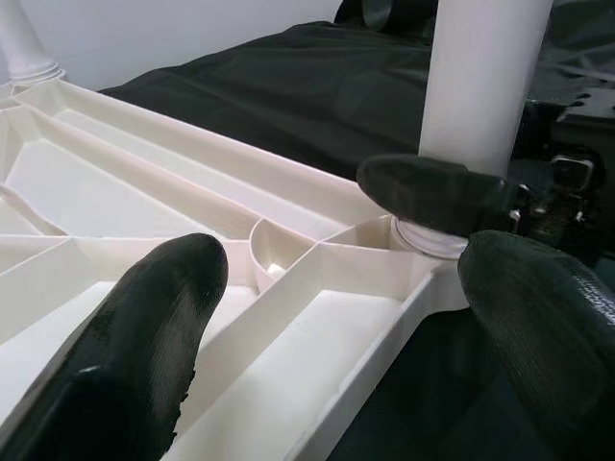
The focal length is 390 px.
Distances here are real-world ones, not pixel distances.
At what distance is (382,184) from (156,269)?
11.2cm

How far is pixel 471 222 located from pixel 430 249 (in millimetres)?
26

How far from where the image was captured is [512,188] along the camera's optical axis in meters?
0.15

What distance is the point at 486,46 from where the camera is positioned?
0.14 meters

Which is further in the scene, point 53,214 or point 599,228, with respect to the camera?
point 53,214

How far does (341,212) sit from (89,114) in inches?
10.64

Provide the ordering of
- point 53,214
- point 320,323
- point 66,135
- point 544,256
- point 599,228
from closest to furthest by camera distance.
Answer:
point 544,256 → point 599,228 → point 320,323 → point 53,214 → point 66,135

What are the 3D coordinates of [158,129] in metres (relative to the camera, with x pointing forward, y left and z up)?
(0.299, 0.119, 0.079)

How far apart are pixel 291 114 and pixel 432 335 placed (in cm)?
25.6

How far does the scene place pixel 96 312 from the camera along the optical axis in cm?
6.5

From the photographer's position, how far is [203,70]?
0.49 m

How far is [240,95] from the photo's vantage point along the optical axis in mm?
415

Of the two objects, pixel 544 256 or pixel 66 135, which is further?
pixel 66 135

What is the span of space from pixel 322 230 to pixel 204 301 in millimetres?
143

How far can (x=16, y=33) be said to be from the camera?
374mm

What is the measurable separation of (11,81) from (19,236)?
11.44 inches

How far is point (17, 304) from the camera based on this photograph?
183mm

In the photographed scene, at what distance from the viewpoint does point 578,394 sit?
0.06 metres

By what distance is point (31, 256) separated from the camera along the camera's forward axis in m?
0.20

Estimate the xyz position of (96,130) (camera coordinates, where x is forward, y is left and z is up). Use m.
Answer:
(0.336, 0.188, 0.088)

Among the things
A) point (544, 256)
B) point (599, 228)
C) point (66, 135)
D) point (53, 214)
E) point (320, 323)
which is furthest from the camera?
point (66, 135)

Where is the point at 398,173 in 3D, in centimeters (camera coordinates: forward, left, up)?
(16.0, -3.5, 2.4)

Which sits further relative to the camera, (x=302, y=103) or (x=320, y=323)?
(x=302, y=103)
